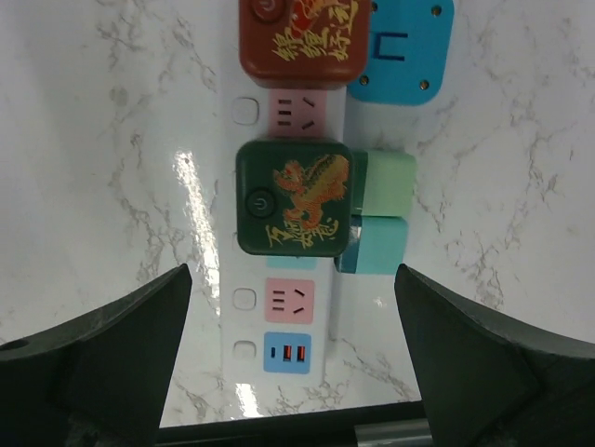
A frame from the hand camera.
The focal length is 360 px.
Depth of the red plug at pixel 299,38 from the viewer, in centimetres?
15.3
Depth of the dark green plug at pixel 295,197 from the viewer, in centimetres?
17.3
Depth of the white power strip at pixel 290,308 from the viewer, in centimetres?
25.5
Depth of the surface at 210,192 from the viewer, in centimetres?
26.7
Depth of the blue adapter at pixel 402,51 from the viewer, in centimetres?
21.2
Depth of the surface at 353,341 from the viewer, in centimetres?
29.6
